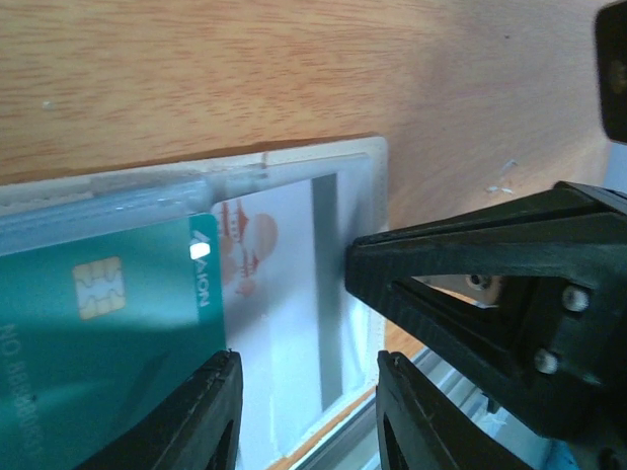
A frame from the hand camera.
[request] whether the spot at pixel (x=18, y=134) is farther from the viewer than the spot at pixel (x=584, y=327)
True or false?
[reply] False.
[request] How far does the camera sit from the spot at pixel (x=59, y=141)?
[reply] Approx. 7.3 cm.
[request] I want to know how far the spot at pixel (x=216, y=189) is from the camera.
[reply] Approx. 9.6 cm.
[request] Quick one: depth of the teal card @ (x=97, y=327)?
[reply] Approx. 8.0 cm.
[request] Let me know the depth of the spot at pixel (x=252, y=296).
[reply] Approx. 10.9 cm.
